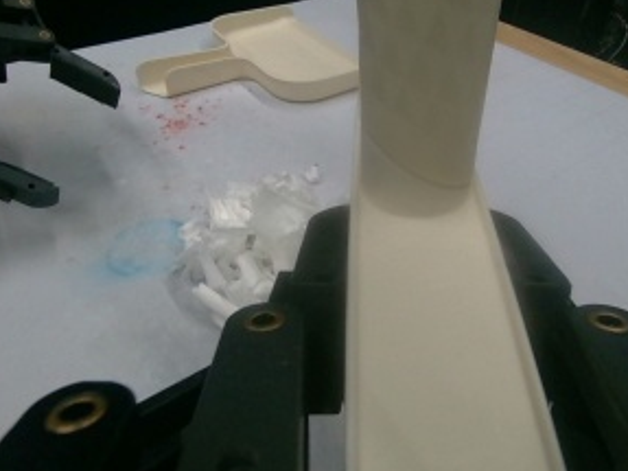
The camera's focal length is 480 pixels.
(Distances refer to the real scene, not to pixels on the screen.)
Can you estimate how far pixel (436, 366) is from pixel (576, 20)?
About 183.0 centimeters

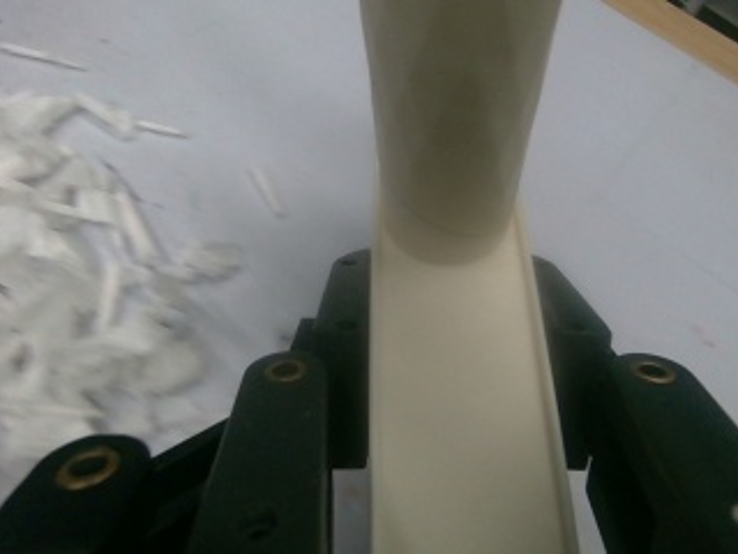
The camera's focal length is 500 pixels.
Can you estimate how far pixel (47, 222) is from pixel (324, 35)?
About 14.5 centimeters

